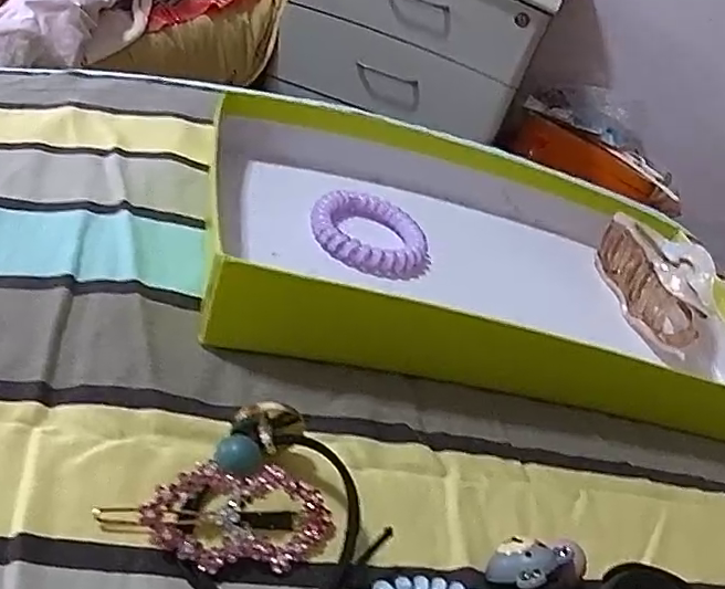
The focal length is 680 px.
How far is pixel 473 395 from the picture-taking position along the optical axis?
0.240 meters

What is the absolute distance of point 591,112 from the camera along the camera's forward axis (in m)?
1.324

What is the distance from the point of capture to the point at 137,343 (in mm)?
204

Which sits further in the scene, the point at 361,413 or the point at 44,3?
the point at 44,3

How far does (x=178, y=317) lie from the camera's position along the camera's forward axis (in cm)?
22.0

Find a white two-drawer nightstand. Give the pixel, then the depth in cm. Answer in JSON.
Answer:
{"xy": [409, 33], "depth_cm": 102.4}

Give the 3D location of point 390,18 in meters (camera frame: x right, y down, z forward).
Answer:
(0.052, -0.445, 1.019)

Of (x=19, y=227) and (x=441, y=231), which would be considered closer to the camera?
(x=19, y=227)

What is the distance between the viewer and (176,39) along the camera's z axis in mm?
878

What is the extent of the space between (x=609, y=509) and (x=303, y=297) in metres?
0.128

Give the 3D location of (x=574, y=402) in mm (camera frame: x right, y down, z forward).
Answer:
(83, 39, 255)

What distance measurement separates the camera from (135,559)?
0.147 metres

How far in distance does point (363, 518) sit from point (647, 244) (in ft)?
0.767

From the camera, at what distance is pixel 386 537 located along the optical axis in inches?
6.50

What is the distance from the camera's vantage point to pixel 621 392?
0.253m

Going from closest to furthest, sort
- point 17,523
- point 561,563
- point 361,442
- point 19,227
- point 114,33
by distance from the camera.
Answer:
point 17,523 → point 561,563 → point 361,442 → point 19,227 → point 114,33

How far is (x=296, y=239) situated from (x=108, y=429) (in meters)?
0.125

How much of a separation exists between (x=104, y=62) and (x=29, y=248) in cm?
62.1
